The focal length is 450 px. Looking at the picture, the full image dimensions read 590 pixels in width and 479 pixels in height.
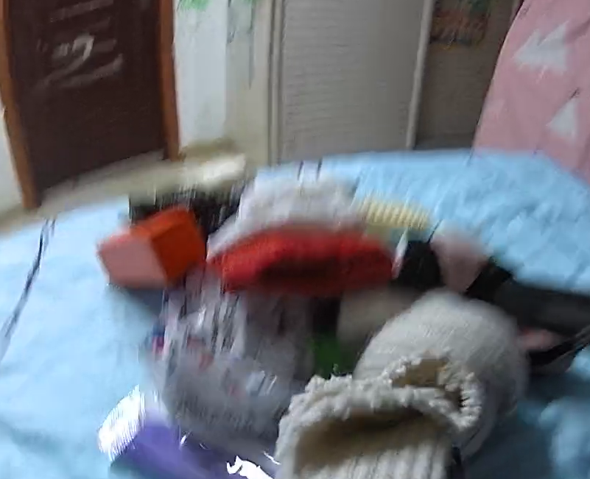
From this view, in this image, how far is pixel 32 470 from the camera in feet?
0.496

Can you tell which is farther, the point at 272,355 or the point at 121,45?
the point at 121,45

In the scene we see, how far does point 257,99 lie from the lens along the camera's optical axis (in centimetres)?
196.6

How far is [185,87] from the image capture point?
2282 millimetres

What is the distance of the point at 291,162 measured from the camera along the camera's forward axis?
206.9cm

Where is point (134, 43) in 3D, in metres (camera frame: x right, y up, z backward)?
(-0.856, 1.022, -2.063)

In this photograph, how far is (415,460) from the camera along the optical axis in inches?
3.48

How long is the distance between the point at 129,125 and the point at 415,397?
8.057ft

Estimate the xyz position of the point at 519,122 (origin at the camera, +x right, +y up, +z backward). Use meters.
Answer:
(0.782, 0.472, -1.492)

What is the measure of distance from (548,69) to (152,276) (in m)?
1.605

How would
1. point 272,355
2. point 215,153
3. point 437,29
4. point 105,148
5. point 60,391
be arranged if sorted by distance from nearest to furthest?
1. point 272,355
2. point 60,391
3. point 437,29
4. point 105,148
5. point 215,153

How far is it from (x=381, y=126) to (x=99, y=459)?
7.023 ft

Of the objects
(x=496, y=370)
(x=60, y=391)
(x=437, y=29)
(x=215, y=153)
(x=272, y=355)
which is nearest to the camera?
(x=496, y=370)

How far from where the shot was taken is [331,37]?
1809 mm

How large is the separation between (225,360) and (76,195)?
2.423m

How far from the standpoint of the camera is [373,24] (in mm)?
1842

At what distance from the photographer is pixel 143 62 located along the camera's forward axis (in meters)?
2.133

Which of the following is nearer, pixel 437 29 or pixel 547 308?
pixel 547 308

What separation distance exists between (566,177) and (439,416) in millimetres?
370

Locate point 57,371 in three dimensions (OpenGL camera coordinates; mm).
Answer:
(-122, -55, -199)

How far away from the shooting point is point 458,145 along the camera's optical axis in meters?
2.389

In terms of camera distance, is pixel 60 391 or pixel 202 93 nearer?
pixel 60 391

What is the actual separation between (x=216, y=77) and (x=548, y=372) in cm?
240.3
